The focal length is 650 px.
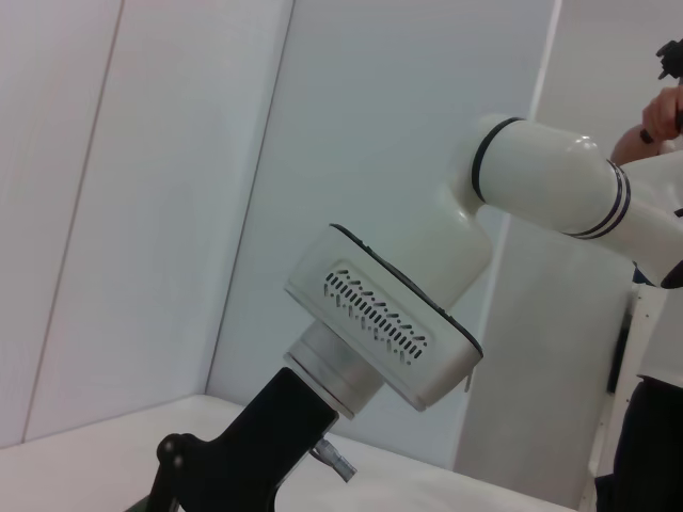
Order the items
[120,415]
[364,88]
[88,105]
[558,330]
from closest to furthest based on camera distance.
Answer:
[88,105] → [120,415] → [364,88] → [558,330]

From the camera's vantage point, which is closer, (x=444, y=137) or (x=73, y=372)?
(x=73, y=372)

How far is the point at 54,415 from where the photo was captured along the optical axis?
0.702 metres

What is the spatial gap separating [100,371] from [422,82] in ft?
1.943

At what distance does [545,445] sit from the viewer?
5.891ft

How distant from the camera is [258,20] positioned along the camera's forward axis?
3.005 ft

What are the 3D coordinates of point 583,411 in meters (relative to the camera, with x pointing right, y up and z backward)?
(0.679, -0.417, -1.794)

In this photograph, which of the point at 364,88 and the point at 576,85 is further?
the point at 576,85

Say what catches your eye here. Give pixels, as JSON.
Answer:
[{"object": "person", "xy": [662, 95]}]

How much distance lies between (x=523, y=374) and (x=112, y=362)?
1.292m

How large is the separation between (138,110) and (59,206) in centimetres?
14.5

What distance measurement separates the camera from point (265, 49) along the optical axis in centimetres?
95.5

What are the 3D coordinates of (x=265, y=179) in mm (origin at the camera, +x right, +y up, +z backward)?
(-109, 125, -1019)

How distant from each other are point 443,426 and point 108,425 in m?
0.459

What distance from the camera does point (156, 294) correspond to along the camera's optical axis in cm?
83.6

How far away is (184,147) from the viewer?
810 mm

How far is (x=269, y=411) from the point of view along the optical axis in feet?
1.355

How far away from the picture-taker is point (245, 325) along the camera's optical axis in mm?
1027
